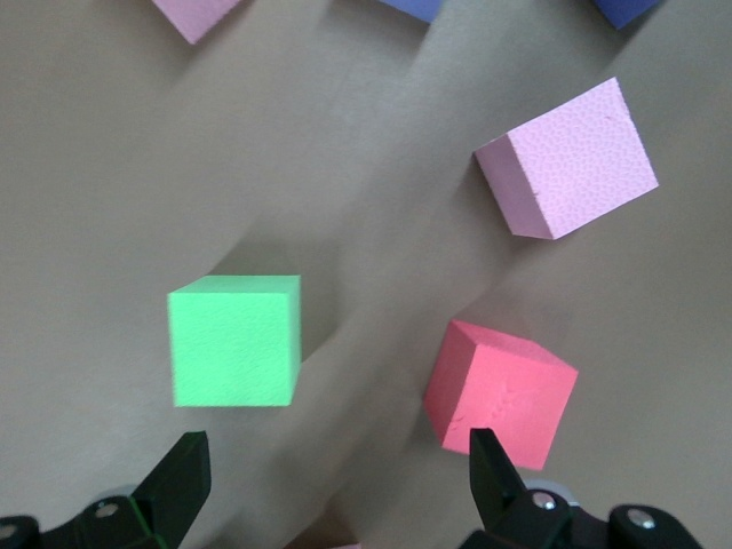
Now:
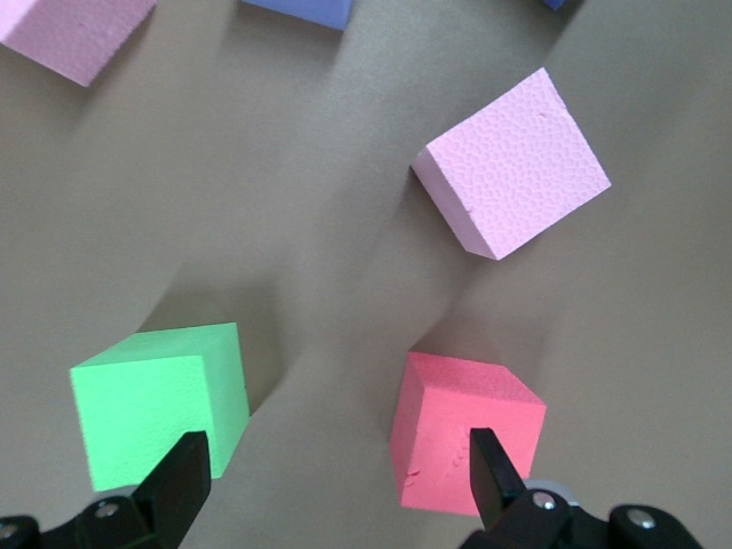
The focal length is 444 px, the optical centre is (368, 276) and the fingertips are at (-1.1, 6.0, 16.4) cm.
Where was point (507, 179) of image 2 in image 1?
[571, 170]
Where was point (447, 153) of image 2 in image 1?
[524, 141]
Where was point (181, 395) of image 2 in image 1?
[264, 327]
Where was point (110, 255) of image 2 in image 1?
[194, 199]
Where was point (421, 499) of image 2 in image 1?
[461, 442]
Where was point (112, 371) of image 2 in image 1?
[206, 299]
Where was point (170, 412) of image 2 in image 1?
[253, 342]
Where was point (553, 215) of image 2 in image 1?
[606, 206]
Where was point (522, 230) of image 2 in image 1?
[578, 215]
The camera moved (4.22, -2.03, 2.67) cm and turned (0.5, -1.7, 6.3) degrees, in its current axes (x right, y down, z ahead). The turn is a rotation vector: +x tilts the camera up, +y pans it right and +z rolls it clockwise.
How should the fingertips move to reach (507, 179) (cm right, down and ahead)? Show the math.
In image 1: (571, 170)
Lens distortion: small
Without the rotation = (571, 170) rotated by (-0.5, 1.7, -6.3) degrees = (574, 150)
Parallax in x = 574 - 507 = 67 px
Pixels from centre = 574 - 368 = 206 px
Depth = (focal length * move right - pixels from centre * move ahead) / parallax = (444 * 4.22 - 206 * 2.67) / 67 = (1873.68 - 550.02) / 67 = 1323.66 / 67 = 19.8 cm
Right of the camera = (x - centre x) * depth / focal length = (507 - 368) * 19.8 / 444 = 6.2 cm
Down from the camera = (y - centre y) * depth / focal length = (179 - 276) * 19.8 / 444 = -4.3 cm
From the fingertips = (right, down, depth) - fingertips = (6.2, -4.3, 19.8) - (-1.1, 6.0, 16.4) = (7.3, -10.3, 3.4) cm
Between the fingers? no
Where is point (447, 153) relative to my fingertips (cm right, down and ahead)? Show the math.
In image 1: (524, 141)
Lens distortion: small
Without the rotation = (524, 141) rotated by (-0.5, 1.7, -6.3) degrees = (523, 127)
Parallax in x = 523 - 447 = 76 px
Pixels from centre = 523 - 368 = 155 px
Depth = (focal length * move right - pixels from centre * move ahead) / parallax = (444 * 4.22 - 155 * 2.67) / 76 = (1873.68 - 413.85) / 76 = 1459.83 / 76 = 19.2 cm
Right of the camera = (x - centre x) * depth / focal length = (447 - 368) * 19.2 / 444 = 3.4 cm
Down from the camera = (y - centre y) * depth / focal length = (153 - 276) * 19.2 / 444 = -5.3 cm
From the fingertips = (right, down, depth) - fingertips = (3.4, -5.3, 19.2) - (-1.1, 6.0, 16.4) = (4.5, -11.3, 2.8) cm
Between the fingers? no
